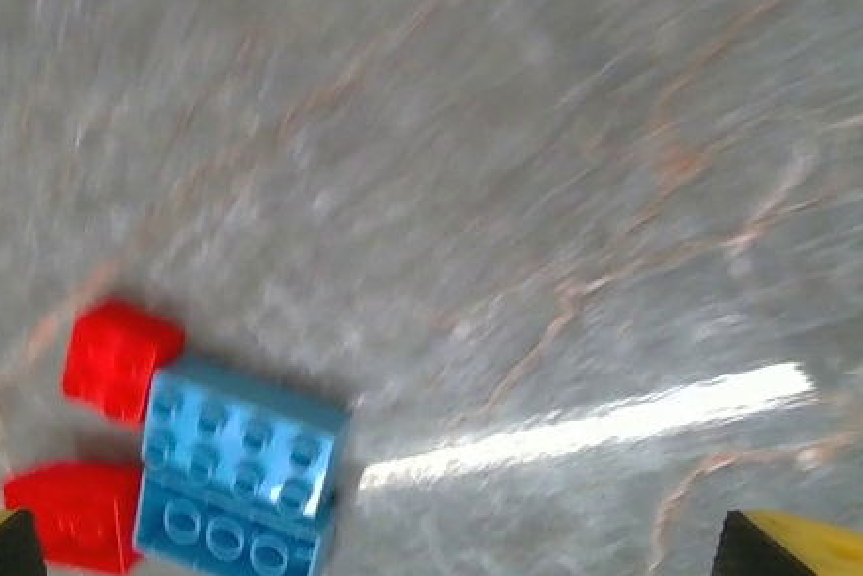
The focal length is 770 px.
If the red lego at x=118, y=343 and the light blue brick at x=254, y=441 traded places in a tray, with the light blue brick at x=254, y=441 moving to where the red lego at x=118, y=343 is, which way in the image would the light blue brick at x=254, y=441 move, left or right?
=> left
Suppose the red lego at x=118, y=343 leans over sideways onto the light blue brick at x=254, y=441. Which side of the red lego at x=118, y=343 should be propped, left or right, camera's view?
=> right
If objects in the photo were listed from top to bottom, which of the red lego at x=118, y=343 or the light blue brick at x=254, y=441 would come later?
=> the light blue brick
